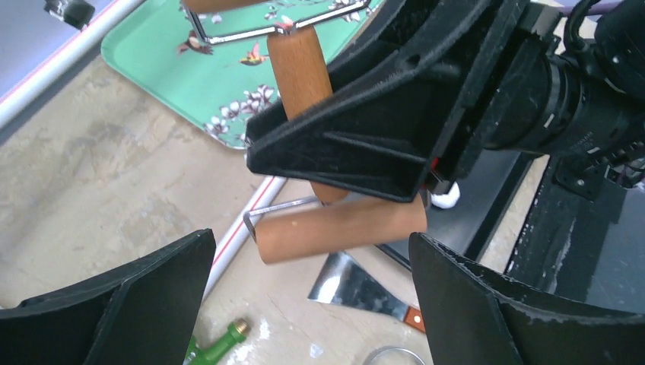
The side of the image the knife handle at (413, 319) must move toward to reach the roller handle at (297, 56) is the left.
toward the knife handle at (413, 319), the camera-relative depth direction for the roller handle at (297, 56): farther
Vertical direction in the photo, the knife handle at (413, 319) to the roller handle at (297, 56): up.
